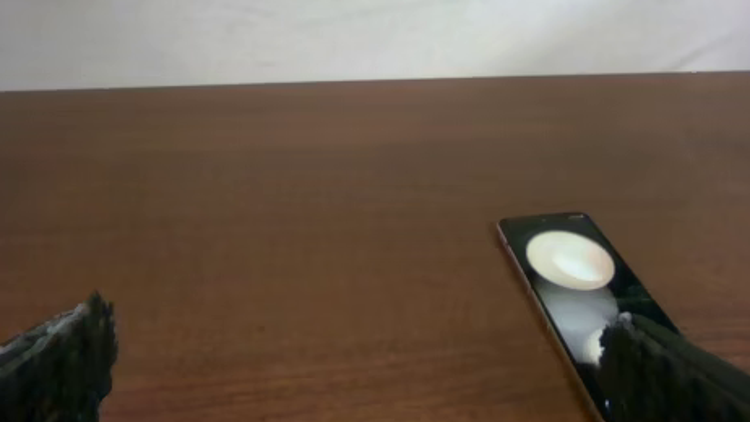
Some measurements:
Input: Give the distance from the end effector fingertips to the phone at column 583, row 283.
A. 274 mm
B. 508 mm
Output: A.
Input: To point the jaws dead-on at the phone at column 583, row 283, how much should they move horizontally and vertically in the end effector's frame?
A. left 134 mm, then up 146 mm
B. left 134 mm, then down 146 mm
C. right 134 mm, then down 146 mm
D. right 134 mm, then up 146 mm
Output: C.
